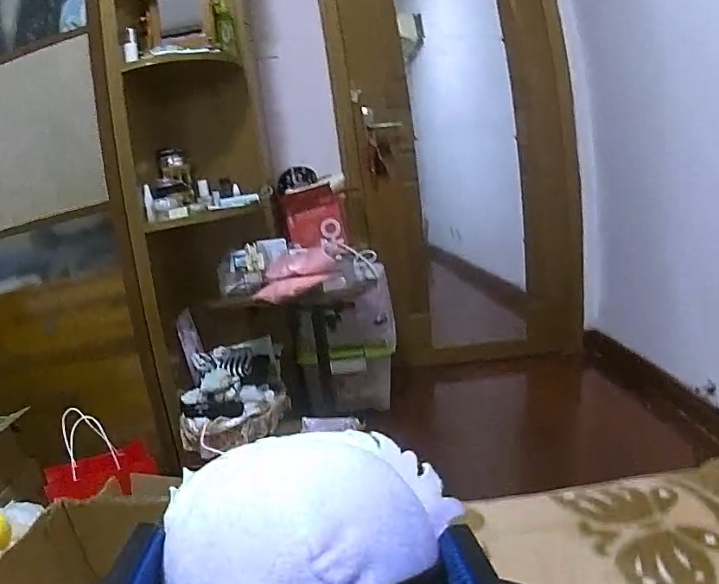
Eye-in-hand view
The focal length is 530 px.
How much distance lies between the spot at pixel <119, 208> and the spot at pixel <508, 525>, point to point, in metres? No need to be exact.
Roughly 1.2 meters in a straight line.
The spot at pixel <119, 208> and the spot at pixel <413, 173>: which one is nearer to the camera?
The spot at pixel <119, 208>, it seems.
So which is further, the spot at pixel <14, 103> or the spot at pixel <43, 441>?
The spot at pixel <43, 441> is more distant.
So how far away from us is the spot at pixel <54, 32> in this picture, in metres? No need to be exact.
It's roughly 1.2 meters from the lens.
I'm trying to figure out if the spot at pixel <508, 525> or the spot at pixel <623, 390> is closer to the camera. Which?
It looks like the spot at pixel <508, 525> is nearer.
